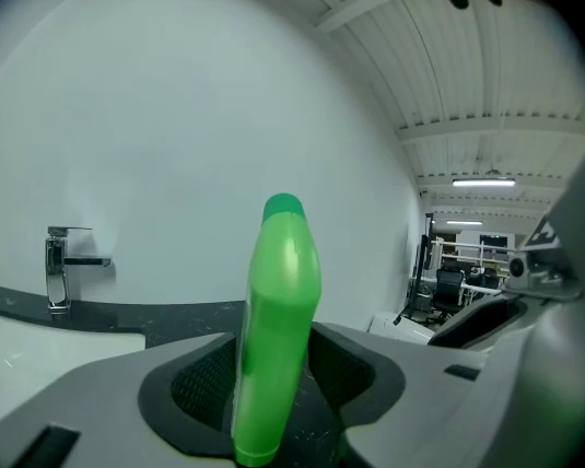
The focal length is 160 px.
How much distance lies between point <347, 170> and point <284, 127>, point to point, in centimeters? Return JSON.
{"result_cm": 46.8}
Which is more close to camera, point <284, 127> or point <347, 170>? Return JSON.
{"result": "point <284, 127>"}
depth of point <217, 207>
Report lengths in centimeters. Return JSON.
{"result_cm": 42.4}
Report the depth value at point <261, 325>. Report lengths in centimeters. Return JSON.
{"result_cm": 6.9}
